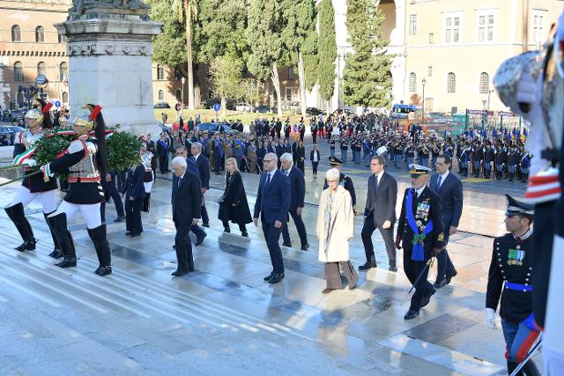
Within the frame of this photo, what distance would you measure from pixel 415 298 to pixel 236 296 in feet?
7.58

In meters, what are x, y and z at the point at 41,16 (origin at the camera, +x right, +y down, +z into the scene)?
(-25.89, -18.53, 76.50)

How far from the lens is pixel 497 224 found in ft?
49.0

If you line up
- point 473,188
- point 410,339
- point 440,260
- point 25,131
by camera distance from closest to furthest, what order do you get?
point 410,339
point 440,260
point 25,131
point 473,188

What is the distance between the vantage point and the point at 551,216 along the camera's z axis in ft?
7.34

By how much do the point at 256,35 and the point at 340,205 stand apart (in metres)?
49.7

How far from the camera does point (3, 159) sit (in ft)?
78.6

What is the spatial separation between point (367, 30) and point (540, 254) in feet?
174

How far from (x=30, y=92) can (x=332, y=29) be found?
82.3 ft

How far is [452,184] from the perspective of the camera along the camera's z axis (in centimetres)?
970

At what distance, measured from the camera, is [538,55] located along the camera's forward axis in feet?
7.70

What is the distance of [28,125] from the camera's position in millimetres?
10938

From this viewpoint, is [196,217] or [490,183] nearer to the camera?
[196,217]

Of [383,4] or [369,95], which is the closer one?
[369,95]

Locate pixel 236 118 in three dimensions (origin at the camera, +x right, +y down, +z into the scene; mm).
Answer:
(-3586, -5500, 56062)

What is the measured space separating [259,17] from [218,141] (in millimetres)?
32756

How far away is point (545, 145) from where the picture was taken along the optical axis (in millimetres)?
2287

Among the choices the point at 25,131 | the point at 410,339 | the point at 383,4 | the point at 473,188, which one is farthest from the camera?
the point at 383,4

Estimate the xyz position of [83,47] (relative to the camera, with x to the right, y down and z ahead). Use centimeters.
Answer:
(-531, -375, 1897)

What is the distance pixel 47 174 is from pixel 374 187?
4699mm

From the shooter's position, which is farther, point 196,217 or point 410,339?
point 196,217

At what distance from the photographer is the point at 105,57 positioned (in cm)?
1880

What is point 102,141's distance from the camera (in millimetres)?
9656
